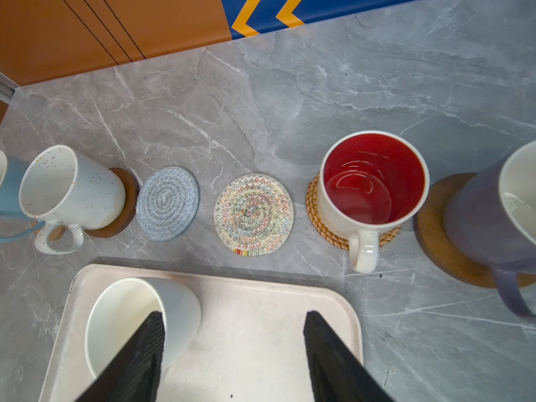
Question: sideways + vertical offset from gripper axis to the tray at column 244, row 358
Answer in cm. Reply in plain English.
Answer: The gripper should go 0.9 cm right and 18.1 cm down.

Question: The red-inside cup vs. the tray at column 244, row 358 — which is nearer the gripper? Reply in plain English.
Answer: Go with the tray.

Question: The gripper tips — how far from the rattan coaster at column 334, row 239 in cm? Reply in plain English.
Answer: That's about 20.5 cm.

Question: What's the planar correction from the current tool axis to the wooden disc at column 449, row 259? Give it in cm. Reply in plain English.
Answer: Move 21.3 cm right and 6.9 cm down.

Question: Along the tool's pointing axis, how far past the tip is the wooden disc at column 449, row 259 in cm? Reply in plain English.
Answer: Roughly 11.0 cm.

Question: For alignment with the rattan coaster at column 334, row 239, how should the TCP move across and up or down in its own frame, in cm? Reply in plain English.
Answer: Shift 11.5 cm right and 7.7 cm down.

